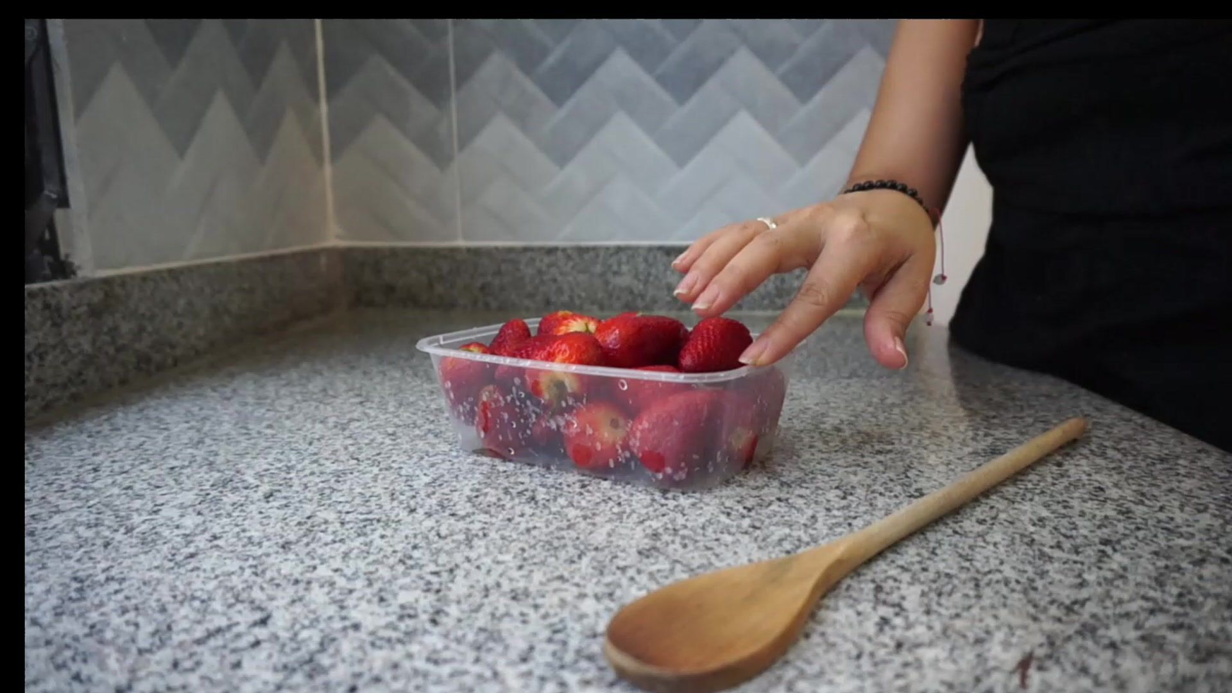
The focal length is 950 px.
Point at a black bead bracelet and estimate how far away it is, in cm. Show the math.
Position in the image: (893, 188)
Edges: (847, 188), (932, 212)
Size in the image = sqrt((932 - 847)**2 + (212 - 188)**2) = 88 px
Physical size ~ 5.6 cm
Distance from the camera = focal length * physical size / size in the image = 950 * 5.6 / 88 = 60.5 cm
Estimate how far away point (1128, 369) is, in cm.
61.2
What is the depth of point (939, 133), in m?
0.724
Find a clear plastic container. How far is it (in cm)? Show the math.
Position in the image: (607, 414)
Edges: (441, 393), (778, 433)
Size in the image = sqrt((778 - 441)**2 + (433 - 393)**2) = 339 px
Physical size ~ 16.9 cm
Distance from the camera = focal length * physical size / size in the image = 950 * 16.9 / 339 = 47.4 cm
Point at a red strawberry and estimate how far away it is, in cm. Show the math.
Position in the image: (641, 339)
Edges: (595, 338), (684, 339)
Size in the image = sqrt((684 - 595)**2 + (339 - 338)**2) = 89 px
Physical size ~ 4.7 cm
Distance from the camera = focal length * physical size / size in the image = 950 * 4.7 / 89 = 50.2 cm
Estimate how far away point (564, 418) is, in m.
0.480
